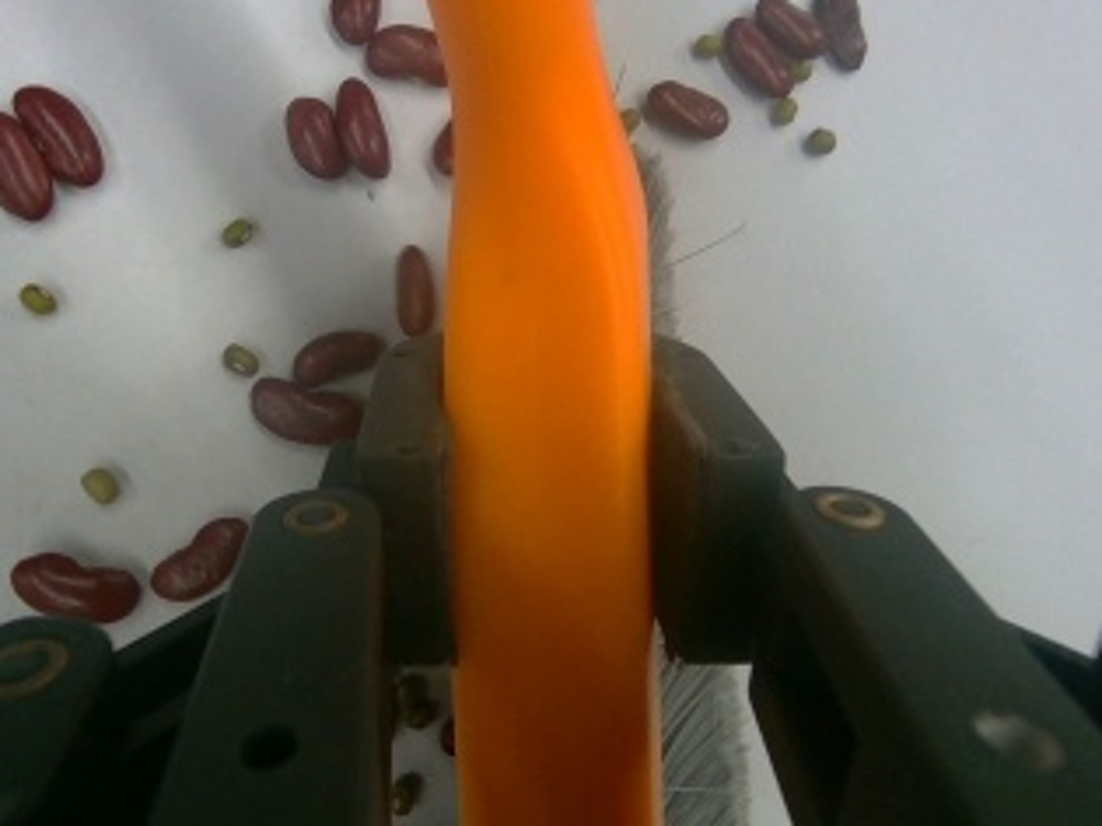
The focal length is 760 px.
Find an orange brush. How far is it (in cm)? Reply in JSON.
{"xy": [547, 337], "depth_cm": 7.2}
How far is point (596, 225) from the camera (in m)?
0.07
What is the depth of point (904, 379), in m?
0.16
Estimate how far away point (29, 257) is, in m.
0.11
